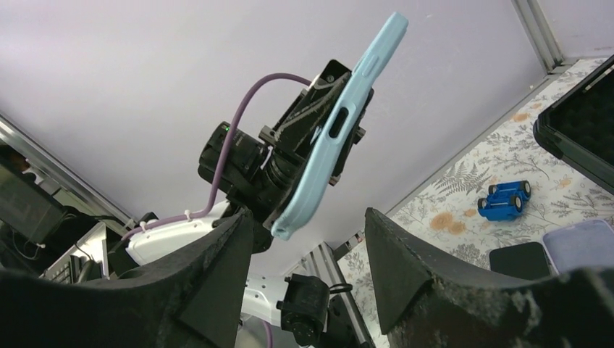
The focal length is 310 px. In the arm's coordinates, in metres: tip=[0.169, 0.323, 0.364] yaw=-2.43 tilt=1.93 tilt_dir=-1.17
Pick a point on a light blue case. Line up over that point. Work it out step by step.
Light blue case: pixel (301, 208)
Where the gripper would land: below the picture
Offset right in the picture: about 0.004 m
Offset up in the picture: about -0.009 m (as if seen from straight overhead; perspective puts the point's pixel above the landing spot)
Picture right, in the arm's axes = (cos(yaw), sin(yaw)) = (cos(-2.43), sin(-2.43)) = (-0.757, -0.653)
Picture up, in the arm's axes = (-sin(yaw), cos(yaw)) = (0.653, -0.757)
Move = offset right * picture right + offset up * picture up = 0.004 * (-0.757, -0.653) + (-0.009) * (0.653, -0.757) = (-0.009, 0.004) m
Target = tip + move = (0.169, 0.323) + (-0.009, 0.004) = (0.160, 0.327) m
Distance to move = sqrt((-0.009)^2 + 0.004^2) = 0.010 m
Lined up already (within 0.02 m)? 0.010 < 0.02, so yes
